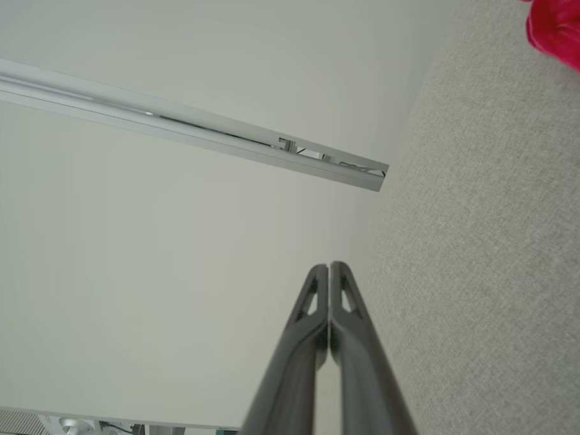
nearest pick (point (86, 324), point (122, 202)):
Point (122, 202)
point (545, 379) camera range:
0.129 meters
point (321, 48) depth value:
0.554 meters
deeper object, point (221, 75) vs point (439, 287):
Point (221, 75)
